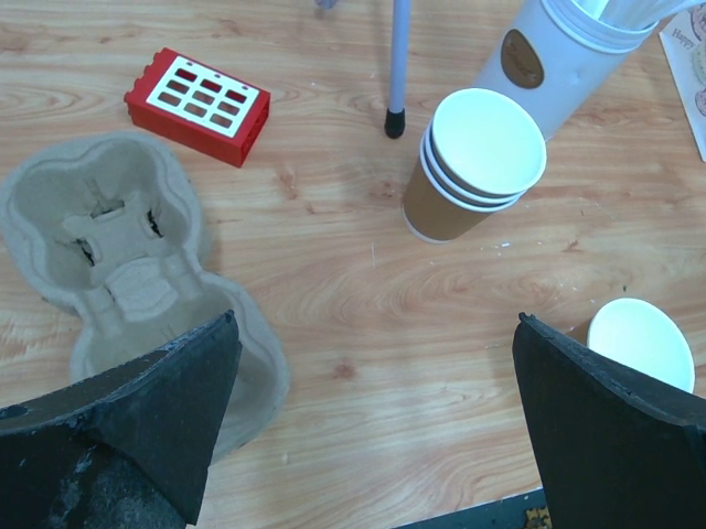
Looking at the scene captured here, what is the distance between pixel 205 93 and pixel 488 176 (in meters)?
0.242

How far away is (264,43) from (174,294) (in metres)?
0.304

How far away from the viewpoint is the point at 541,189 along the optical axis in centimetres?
48.3

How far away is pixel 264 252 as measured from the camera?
0.395m

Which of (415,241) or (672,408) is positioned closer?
(672,408)

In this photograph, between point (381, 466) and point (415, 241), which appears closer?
point (381, 466)

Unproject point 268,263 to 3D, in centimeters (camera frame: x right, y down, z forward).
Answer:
(-6.8, 0.0, 39.3)

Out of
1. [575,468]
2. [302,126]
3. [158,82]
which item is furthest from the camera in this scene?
[302,126]

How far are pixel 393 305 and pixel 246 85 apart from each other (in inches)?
8.87

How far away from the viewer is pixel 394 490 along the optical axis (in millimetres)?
347

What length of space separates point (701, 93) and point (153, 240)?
64.2 cm

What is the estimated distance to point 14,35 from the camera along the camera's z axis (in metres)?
0.421

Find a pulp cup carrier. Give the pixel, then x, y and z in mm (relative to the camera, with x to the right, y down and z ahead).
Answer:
(115, 244), at (-162, -14, 335)

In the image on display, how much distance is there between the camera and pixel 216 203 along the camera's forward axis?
403 millimetres

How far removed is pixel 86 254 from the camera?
327mm

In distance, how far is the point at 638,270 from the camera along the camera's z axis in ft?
1.545

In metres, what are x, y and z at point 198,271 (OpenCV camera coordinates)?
(-0.093, 0.004, 0.292)

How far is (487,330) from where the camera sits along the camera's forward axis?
0.410 metres
